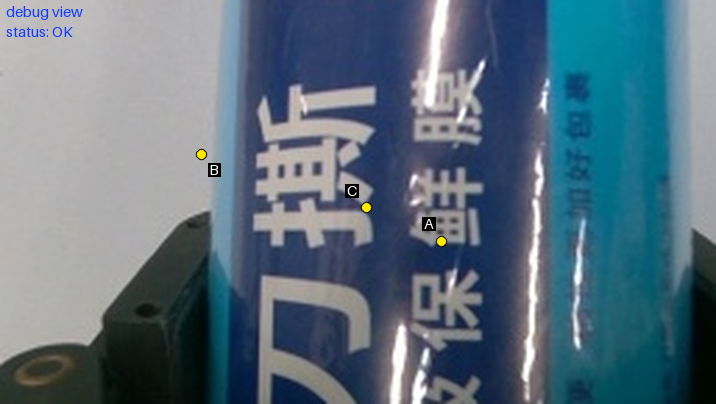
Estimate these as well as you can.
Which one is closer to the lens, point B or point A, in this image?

Point A.

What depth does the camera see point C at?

6.1 cm.

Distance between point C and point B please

9.2 cm.

